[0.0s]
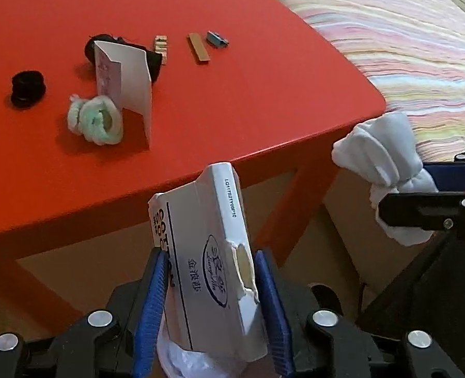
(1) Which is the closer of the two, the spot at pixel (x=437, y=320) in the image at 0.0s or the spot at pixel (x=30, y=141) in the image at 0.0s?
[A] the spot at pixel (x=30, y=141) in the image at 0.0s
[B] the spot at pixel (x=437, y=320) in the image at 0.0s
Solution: [A]
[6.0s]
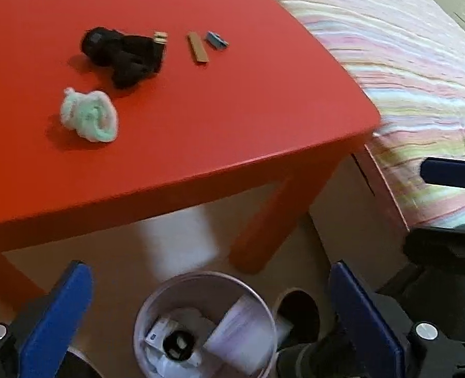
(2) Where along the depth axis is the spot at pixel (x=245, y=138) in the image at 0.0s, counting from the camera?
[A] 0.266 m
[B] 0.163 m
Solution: [A]
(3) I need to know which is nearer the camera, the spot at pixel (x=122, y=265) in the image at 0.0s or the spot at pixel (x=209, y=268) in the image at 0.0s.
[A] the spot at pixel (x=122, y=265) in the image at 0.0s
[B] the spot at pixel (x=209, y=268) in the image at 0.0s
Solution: [B]
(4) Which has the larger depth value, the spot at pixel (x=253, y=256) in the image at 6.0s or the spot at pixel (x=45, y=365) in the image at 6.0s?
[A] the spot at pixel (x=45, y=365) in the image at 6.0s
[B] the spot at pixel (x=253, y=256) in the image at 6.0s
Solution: [B]
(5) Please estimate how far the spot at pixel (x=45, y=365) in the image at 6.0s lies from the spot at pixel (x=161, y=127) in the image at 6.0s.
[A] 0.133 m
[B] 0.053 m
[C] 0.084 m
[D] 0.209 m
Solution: [D]
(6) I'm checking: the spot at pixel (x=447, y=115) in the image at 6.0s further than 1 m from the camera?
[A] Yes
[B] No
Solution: [B]
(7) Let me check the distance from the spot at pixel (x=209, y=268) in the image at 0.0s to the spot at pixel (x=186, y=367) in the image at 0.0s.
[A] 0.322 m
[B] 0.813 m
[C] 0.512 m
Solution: [C]
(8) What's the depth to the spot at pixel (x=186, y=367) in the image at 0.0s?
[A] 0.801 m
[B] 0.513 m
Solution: [B]
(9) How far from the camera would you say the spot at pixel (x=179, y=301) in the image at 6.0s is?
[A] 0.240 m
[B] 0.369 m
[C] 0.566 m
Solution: [C]
